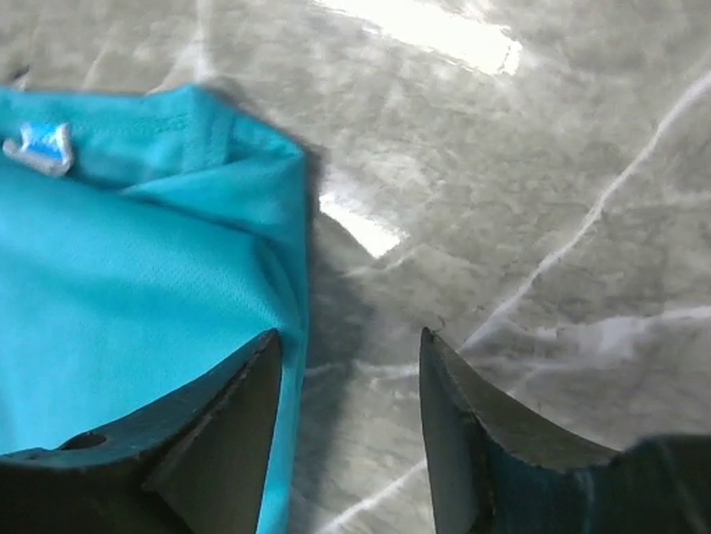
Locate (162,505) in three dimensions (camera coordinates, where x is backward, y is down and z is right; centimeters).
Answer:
(-6.7, 3.0, -2.4)

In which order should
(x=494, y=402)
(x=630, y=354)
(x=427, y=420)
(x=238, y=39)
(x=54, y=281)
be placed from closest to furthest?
(x=494, y=402)
(x=427, y=420)
(x=630, y=354)
(x=238, y=39)
(x=54, y=281)

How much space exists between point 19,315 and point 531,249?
18.5 centimetres

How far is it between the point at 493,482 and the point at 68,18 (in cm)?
21.4

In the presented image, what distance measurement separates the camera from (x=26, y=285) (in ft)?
0.650

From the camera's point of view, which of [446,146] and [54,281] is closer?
[446,146]

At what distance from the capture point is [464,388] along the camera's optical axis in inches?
3.97

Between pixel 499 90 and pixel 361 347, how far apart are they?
9.1 cm

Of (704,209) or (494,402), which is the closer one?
(494,402)

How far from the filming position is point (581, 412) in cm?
15.6

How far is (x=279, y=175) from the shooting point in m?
0.167

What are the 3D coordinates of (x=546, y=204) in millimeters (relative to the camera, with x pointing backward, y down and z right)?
(-145, -17, 51)

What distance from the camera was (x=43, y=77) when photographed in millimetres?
210

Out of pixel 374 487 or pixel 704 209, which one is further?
pixel 374 487

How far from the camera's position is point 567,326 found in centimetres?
15.1

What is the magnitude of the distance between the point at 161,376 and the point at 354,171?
0.094 meters

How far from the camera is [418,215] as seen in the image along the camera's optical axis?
0.161 metres

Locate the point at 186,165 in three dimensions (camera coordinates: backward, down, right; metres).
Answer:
(-0.181, -0.034, -0.056)

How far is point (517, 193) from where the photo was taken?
0.147 metres

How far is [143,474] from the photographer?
62mm

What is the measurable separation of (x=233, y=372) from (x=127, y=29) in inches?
5.43

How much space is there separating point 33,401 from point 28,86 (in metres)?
0.123

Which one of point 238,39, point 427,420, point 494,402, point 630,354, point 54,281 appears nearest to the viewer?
point 494,402
